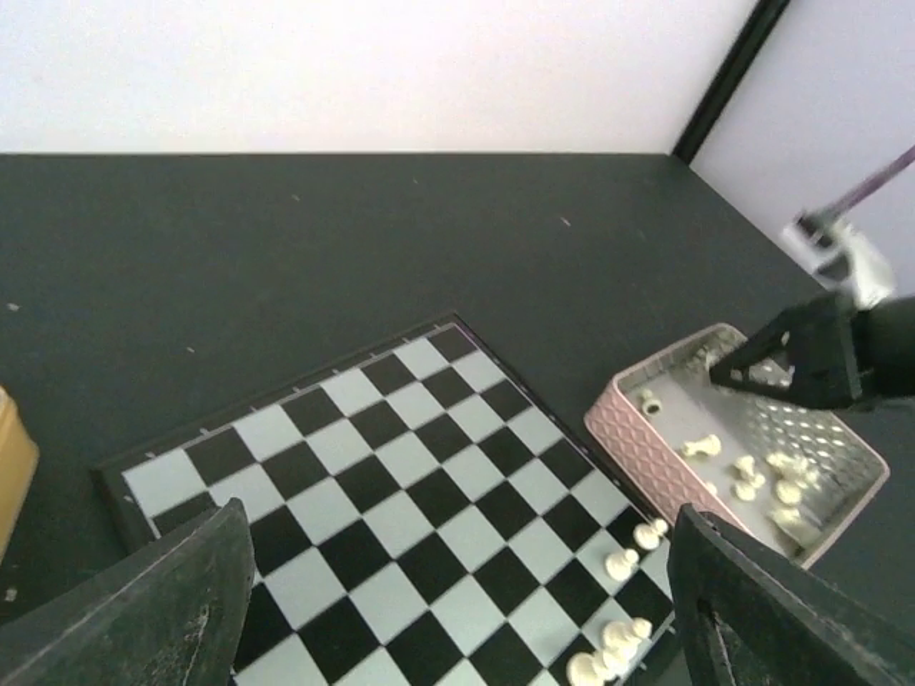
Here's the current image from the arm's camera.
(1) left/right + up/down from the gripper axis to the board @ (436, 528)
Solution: Left by 1.7 cm; down by 17.3 cm
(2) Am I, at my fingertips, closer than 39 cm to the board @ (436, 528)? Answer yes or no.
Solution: Yes
